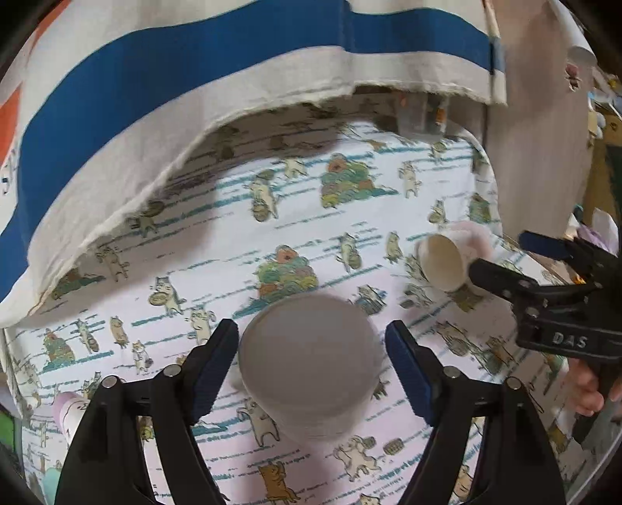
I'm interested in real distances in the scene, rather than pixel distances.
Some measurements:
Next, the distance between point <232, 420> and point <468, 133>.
21.1 inches
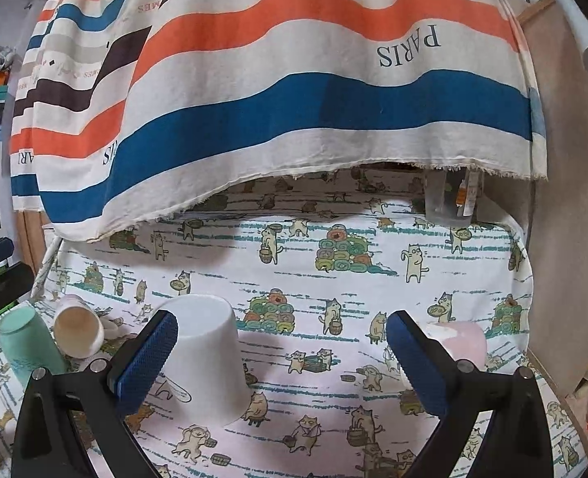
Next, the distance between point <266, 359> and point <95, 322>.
9.6 inches
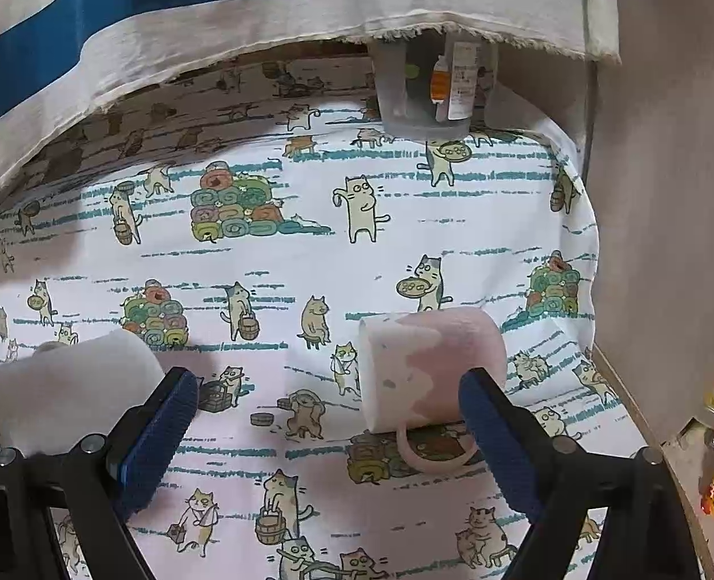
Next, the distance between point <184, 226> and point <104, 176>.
3.9 inches
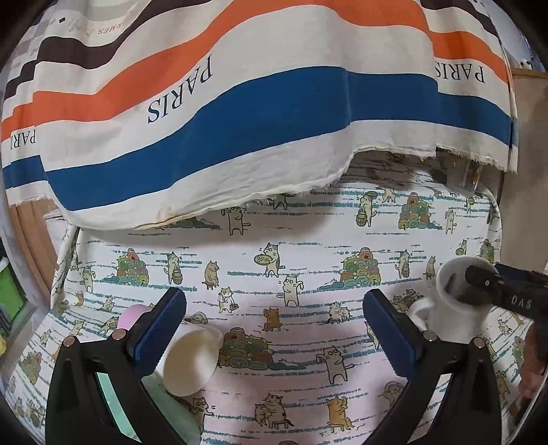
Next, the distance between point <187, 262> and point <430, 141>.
15.3 inches
